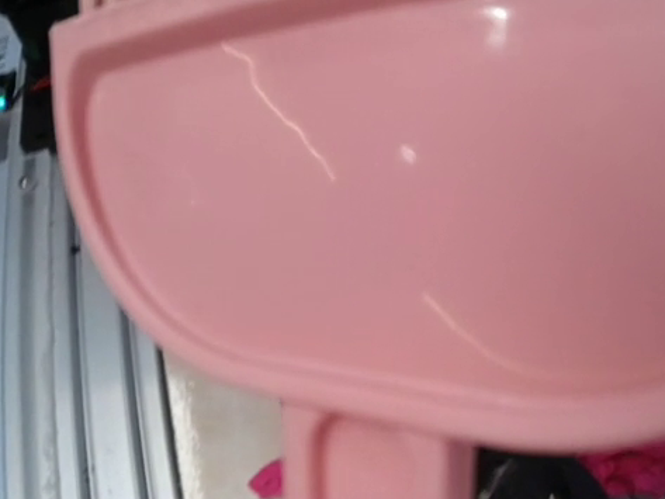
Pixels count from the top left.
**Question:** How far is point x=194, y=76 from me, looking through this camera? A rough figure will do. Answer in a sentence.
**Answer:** The distance between the camera and point x=194, y=76 comes out to 9 centimetres.

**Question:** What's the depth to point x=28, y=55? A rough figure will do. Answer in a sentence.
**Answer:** Measured from the camera, point x=28, y=55 is 48 centimetres away.

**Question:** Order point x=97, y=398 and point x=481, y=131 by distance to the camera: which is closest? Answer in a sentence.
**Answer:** Out of point x=97, y=398 and point x=481, y=131, closest to the camera is point x=481, y=131.

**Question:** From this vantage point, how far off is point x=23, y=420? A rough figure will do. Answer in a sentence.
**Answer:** Along the camera's viewing axis, point x=23, y=420 is 35 centimetres out.

